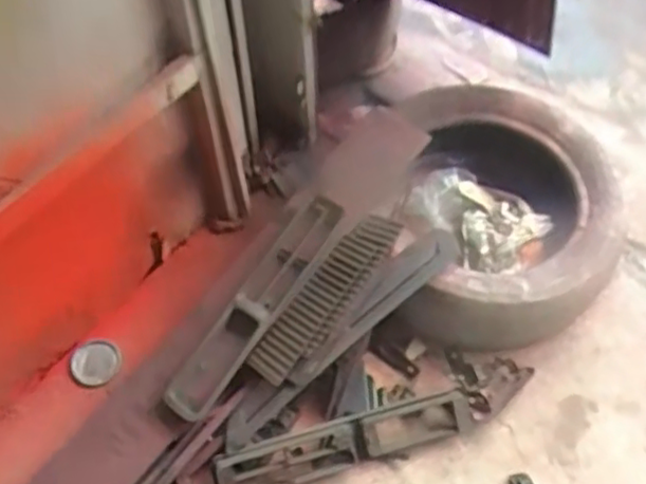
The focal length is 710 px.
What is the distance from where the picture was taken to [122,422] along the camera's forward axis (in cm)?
116.9

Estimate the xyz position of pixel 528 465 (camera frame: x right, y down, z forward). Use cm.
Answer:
(34.6, 37.8, 121.0)

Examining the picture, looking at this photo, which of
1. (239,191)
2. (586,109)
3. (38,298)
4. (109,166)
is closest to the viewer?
(109,166)

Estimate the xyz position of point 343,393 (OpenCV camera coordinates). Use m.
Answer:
(0.034, 0.262, 1.222)

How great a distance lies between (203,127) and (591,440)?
0.85 m

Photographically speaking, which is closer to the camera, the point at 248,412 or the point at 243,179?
the point at 248,412

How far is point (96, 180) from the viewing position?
0.99 metres

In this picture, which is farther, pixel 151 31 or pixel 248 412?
pixel 248 412

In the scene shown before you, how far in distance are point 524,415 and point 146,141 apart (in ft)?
2.61

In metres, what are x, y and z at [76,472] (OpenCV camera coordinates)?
(-0.411, 0.385, 1.165)

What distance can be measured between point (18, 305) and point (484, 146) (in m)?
0.99

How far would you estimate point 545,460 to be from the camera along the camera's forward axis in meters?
1.22

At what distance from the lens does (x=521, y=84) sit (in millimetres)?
1676

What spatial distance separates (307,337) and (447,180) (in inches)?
17.93

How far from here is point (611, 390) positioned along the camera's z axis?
127.0cm

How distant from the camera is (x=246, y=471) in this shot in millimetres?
1156

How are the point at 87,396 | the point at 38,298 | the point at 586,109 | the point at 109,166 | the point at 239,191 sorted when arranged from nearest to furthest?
the point at 109,166 < the point at 38,298 < the point at 87,396 < the point at 239,191 < the point at 586,109

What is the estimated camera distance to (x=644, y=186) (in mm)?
1457

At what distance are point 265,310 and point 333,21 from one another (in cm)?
69.6

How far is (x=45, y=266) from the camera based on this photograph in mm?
1090

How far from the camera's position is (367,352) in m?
1.29

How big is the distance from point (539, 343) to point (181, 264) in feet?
2.34

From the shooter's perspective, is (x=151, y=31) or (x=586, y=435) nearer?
(x=151, y=31)
